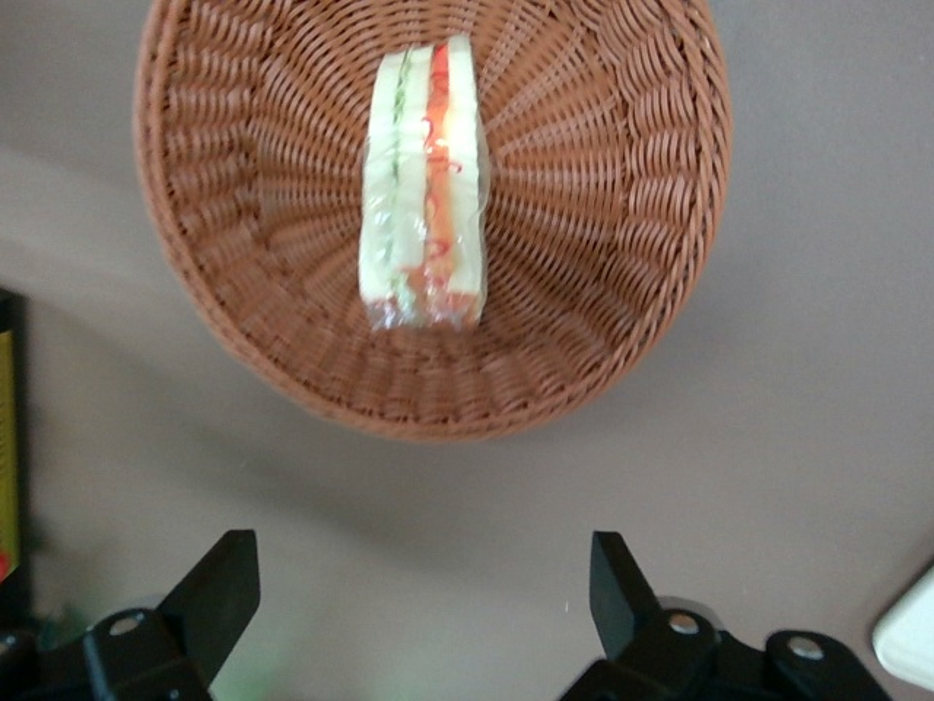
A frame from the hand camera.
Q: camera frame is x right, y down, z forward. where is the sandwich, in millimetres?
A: -19, -63, 233
